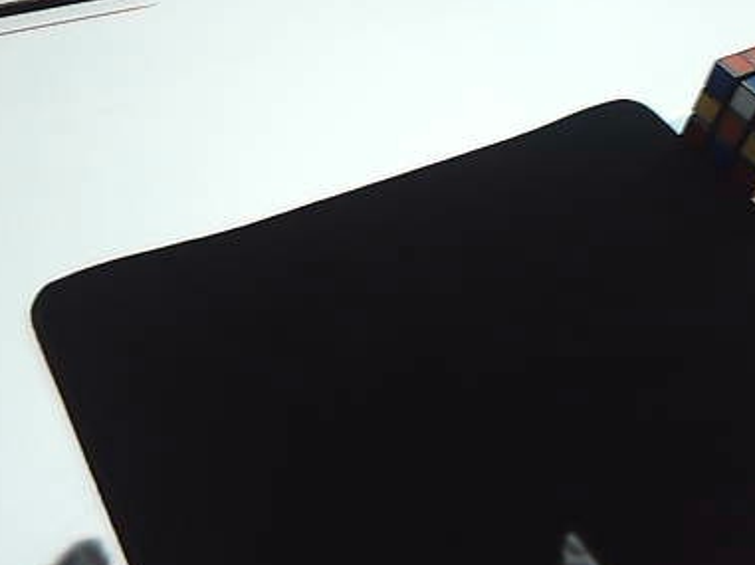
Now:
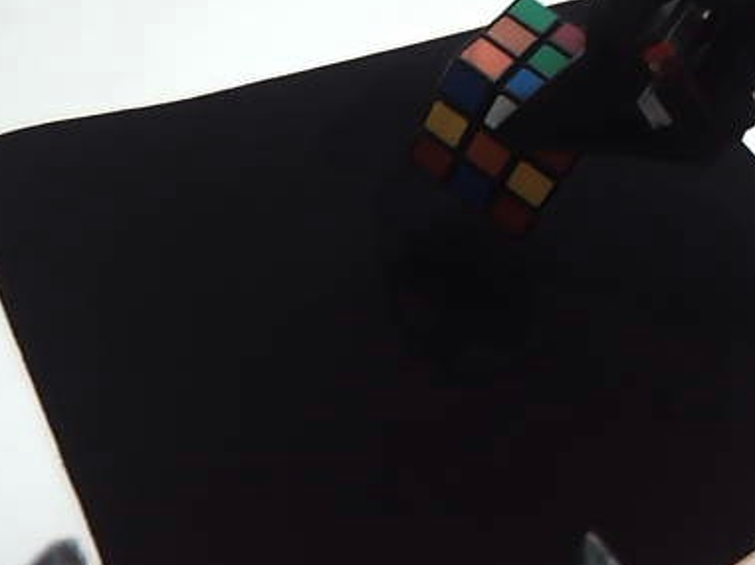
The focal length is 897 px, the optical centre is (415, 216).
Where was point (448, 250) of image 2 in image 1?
[500, 358]
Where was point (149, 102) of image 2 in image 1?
[208, 231]
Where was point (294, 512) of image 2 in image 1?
out of view
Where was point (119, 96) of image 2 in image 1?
[181, 227]
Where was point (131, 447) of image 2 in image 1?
out of view
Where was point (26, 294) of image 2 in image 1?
[101, 425]
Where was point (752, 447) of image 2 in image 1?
out of view
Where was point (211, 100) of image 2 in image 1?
[265, 225]
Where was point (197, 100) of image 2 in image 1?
[252, 226]
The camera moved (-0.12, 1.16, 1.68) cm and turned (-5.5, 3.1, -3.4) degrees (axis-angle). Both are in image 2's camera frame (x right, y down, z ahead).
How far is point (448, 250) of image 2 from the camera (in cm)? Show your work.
Match in image 1: (500, 358)
Lens distortion: small
Without the rotation = (500, 358) rotated by (5.5, -3.1, 3.4) degrees = (445, 274)
Shift in y = 274 − 250 = 24 px
Pixels from centre = 274 − 216 = 58 px
Depth = (focal length × move down − pixels from centre × move ahead) / shift = (897 × 1.16 − 58 × 1.68) / 24 = (1040.52 − 97.44) / 24 = 943.08 / 24 = 39.3 cm
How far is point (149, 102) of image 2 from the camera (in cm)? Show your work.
Match in image 1: (208, 231)
Lens distortion: small
Without the rotation = (208, 231) rotated by (5.5, -3.1, 3.4) degrees = (157, 130)
Shift in y = 130 − 102 = 28 px
Pixels from centre = 130 − 216 = -86 px
Depth = (focal length × move down − pixels from centre × move ahead) / shift = (897 × 1.16 − (-86) × 1.68) / 28 = (1040.52 − (-144.48)) / 28 = 1185 / 28 = 42.3 cm
